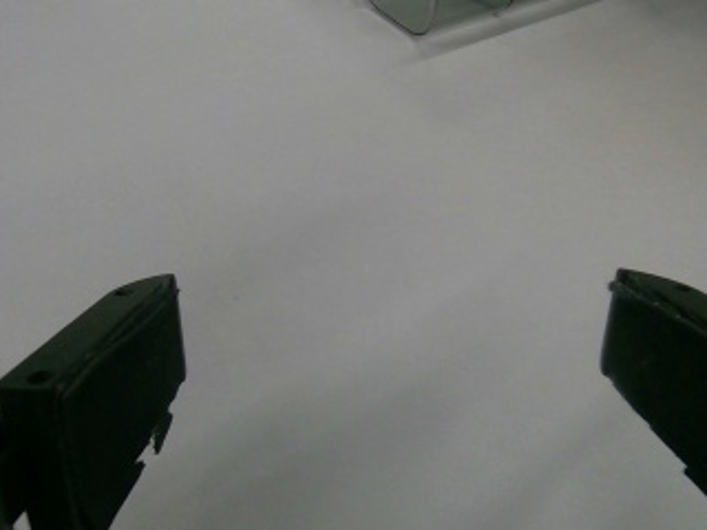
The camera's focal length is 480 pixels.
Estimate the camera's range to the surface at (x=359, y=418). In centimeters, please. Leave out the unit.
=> 13.3
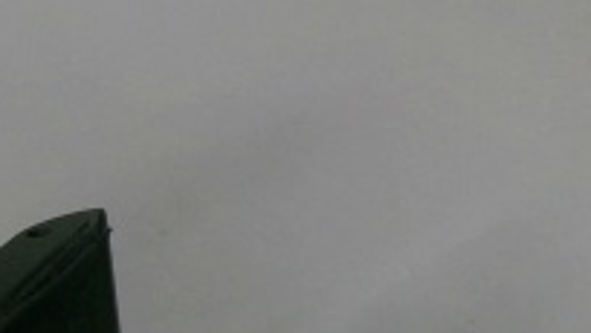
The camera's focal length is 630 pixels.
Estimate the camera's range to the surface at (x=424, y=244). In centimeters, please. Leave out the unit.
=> 14.8
